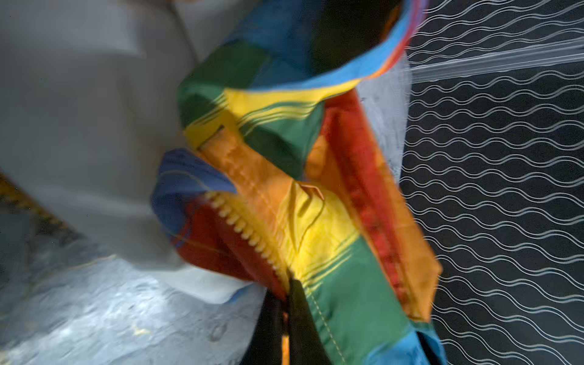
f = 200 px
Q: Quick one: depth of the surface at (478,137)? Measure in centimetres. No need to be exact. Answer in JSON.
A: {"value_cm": 59}
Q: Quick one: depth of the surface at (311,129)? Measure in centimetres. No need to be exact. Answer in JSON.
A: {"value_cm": 13}
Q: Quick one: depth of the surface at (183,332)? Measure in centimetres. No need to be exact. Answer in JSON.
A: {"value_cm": 13}
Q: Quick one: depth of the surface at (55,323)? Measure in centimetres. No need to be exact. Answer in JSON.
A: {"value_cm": 8}
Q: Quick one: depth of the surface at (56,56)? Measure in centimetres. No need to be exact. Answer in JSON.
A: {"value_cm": 7}
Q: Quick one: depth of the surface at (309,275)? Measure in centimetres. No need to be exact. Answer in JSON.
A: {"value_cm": 10}
